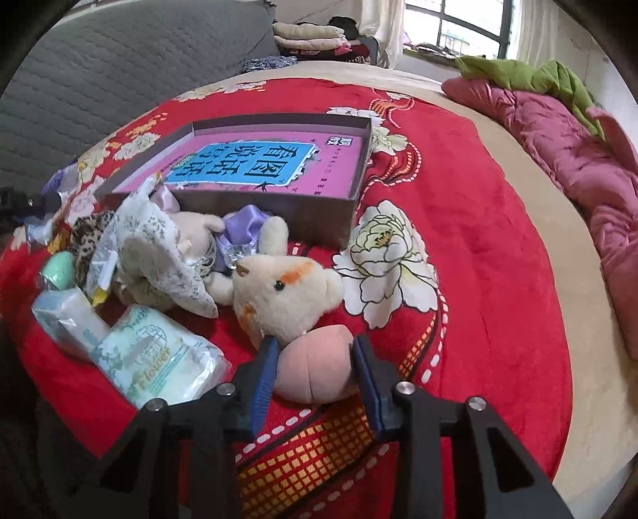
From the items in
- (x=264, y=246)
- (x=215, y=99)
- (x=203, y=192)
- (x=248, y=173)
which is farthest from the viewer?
(x=215, y=99)

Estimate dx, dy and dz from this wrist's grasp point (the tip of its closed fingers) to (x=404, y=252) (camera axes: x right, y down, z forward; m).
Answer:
(0.052, -0.053, 0.012)

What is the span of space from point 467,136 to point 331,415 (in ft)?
1.660

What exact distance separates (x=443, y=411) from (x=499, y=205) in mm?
254

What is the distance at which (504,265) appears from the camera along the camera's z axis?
169mm

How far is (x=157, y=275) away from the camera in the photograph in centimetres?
9.9

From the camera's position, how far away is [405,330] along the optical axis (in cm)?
11.3

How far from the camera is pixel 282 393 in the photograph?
0.357ft

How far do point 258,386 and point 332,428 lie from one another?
0.050m

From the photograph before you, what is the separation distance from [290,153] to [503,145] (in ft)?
1.765

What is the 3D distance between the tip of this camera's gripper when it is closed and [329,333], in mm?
18

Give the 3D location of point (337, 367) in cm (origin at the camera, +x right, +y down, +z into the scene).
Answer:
(0.9, 4.0, 10.6)

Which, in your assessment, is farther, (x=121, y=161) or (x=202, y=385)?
(x=121, y=161)

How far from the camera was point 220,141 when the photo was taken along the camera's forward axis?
0.307m

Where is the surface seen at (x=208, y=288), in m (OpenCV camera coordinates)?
(-0.062, 0.005, 0.130)

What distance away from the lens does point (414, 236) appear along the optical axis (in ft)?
0.543

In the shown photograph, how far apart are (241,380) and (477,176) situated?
1.114ft

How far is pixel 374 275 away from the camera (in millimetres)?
144

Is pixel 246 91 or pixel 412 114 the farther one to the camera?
pixel 246 91

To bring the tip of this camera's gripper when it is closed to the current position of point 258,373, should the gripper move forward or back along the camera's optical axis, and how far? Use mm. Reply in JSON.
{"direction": "back", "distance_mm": 41}

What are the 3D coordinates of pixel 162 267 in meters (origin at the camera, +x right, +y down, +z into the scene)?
(-0.069, -0.005, 0.094)

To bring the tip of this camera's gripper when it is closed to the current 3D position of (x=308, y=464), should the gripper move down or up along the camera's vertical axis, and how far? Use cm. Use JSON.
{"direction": "down", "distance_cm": 5.0}

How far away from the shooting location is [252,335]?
12.2 centimetres

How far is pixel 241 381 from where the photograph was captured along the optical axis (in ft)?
0.273

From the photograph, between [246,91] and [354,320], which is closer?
[354,320]

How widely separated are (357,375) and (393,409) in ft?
0.105

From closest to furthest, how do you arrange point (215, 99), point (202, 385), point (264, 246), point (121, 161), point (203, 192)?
1. point (202, 385)
2. point (264, 246)
3. point (203, 192)
4. point (121, 161)
5. point (215, 99)
